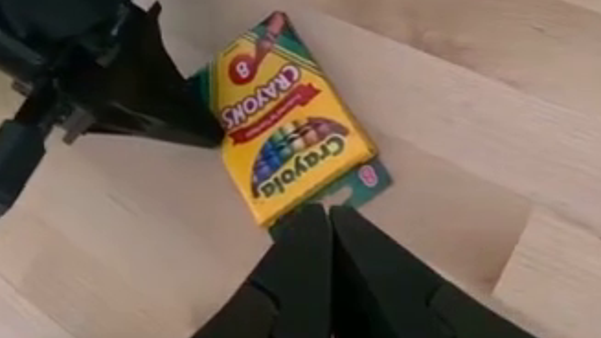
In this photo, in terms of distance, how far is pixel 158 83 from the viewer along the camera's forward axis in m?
0.292

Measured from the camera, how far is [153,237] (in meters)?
0.345

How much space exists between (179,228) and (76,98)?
0.354 feet

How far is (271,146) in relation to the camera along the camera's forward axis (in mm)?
310

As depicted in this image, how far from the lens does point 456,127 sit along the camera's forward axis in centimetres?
29.5

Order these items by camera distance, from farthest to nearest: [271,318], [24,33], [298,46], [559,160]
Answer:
[298,46], [559,160], [24,33], [271,318]

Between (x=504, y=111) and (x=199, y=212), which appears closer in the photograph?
(x=504, y=111)

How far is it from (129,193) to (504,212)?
0.690ft

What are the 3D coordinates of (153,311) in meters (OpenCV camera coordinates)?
(-0.083, 0.080, 0.339)

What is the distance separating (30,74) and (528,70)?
22.6 centimetres

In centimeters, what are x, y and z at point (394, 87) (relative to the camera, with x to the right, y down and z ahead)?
(4.8, -4.2, 30.8)

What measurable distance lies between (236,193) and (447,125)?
0.119 metres

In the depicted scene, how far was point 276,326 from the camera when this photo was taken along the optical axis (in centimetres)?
6.4

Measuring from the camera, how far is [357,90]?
315mm

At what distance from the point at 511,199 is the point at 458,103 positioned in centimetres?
5.2

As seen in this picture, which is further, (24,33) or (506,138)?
(506,138)

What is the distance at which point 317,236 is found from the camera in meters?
0.091

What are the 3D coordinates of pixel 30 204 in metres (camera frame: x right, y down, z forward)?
(-0.175, 0.023, 0.381)

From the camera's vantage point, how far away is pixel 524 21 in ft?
0.951

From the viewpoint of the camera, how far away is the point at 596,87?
275mm

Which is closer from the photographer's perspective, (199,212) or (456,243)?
(456,243)

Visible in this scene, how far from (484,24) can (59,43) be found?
20.1 centimetres

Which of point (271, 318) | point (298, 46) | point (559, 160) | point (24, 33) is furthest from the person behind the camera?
point (298, 46)
